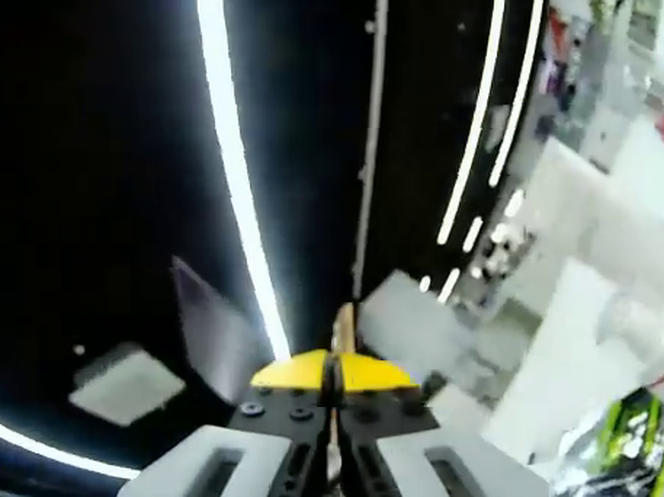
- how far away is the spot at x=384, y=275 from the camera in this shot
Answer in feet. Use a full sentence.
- From the lens, the spot at x=384, y=275 is about 16.0 ft away.
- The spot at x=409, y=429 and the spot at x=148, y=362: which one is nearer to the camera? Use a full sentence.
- In the comparison between the spot at x=409, y=429 and the spot at x=148, y=362, the closer to the camera is the spot at x=409, y=429.
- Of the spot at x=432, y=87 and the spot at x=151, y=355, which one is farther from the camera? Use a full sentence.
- Between the spot at x=432, y=87 and the spot at x=151, y=355, the one that lies farther from the camera is the spot at x=432, y=87.
